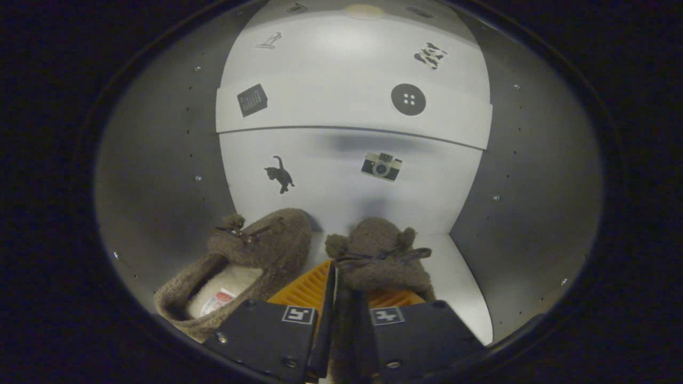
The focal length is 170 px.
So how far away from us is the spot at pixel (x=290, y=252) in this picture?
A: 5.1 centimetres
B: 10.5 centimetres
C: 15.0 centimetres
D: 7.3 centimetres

C

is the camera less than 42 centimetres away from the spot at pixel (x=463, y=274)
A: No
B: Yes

B

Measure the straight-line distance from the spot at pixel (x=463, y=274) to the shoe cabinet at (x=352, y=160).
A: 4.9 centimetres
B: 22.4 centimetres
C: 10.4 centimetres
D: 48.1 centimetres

B

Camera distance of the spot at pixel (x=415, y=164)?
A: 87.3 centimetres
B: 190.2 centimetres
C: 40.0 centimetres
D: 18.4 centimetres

D

